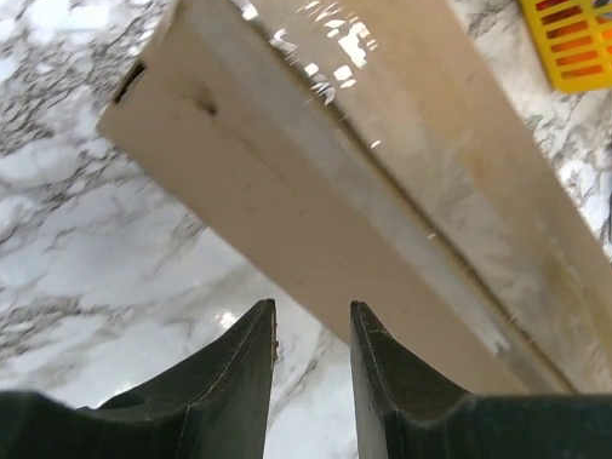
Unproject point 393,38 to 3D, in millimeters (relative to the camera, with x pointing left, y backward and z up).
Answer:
(-25, -136, 54)

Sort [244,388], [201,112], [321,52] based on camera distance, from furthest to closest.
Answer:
[201,112]
[321,52]
[244,388]

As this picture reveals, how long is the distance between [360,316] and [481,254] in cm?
5.2

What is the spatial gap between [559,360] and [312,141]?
0.412ft

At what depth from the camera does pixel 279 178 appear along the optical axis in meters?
0.180

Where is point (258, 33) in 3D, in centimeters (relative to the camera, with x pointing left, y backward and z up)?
(1.2, -12.0, 4.9)

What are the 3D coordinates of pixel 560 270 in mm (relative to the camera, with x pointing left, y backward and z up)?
(-97, -174, -16)

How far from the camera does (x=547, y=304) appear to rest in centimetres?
16.8

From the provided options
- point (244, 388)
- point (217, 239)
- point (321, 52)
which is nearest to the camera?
point (244, 388)

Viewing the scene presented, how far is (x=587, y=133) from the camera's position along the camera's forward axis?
0.527m

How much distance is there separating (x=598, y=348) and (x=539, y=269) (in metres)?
0.055

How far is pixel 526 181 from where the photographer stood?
6.40 inches

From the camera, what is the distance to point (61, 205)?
256 millimetres

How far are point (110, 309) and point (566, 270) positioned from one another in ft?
0.749

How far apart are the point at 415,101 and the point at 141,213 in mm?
188

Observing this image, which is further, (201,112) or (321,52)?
(201,112)

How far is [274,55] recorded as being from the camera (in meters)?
0.123

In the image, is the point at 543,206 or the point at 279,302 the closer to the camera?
the point at 543,206

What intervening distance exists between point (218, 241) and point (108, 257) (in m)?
0.064

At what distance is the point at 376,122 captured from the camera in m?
0.133

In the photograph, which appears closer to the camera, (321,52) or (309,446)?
(321,52)

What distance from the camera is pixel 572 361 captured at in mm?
178

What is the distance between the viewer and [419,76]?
14.0cm
